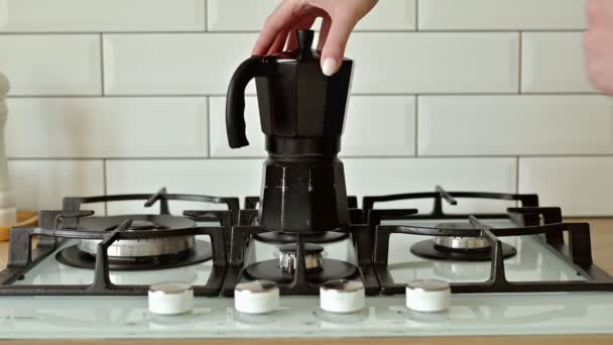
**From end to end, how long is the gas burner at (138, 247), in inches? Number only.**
5.7

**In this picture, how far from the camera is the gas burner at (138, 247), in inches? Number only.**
40.3

